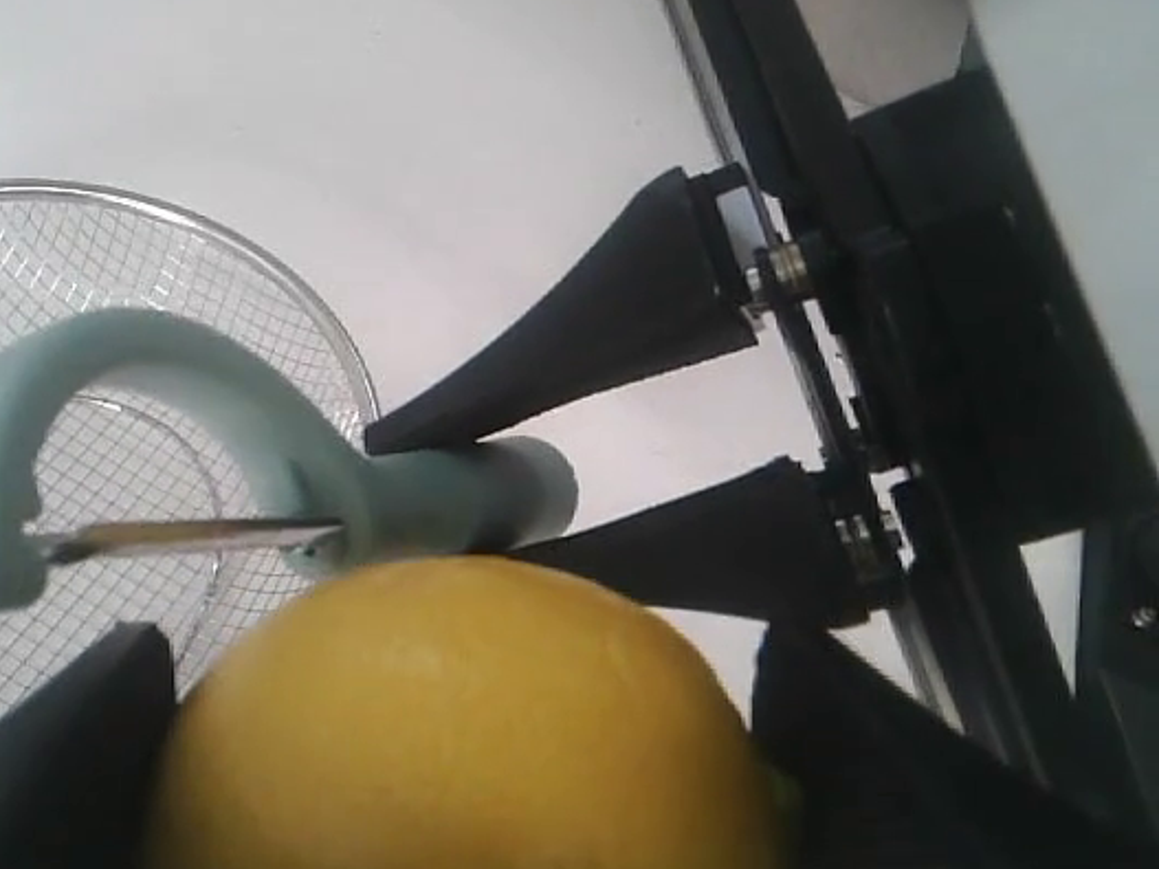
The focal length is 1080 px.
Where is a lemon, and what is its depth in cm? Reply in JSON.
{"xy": [462, 771], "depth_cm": 8.7}
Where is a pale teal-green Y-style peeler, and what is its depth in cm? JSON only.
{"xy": [346, 511], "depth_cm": 14.7}
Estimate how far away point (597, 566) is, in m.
0.170
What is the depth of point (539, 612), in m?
0.099
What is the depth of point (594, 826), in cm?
8.7
